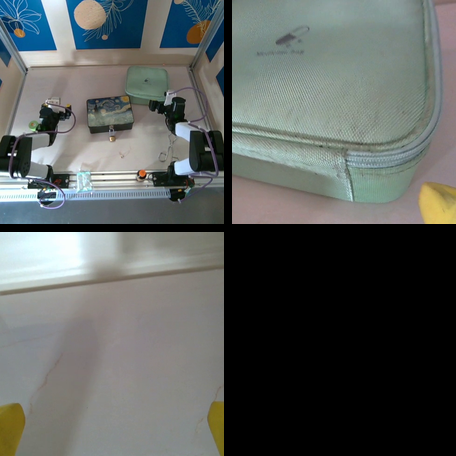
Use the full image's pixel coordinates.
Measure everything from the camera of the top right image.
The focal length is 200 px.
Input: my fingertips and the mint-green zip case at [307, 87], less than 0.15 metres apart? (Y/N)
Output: Y
